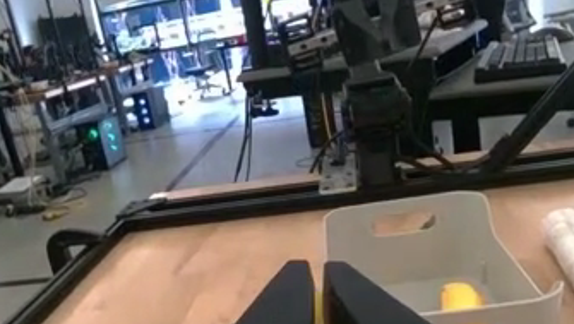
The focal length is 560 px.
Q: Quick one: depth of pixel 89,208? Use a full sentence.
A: The estimated depth of pixel 89,208 from the camera is 383.8 cm.
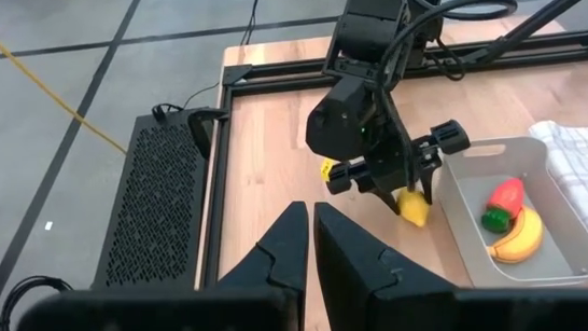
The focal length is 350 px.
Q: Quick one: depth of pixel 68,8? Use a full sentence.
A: The estimated depth of pixel 68,8 from the camera is 291.8 cm.
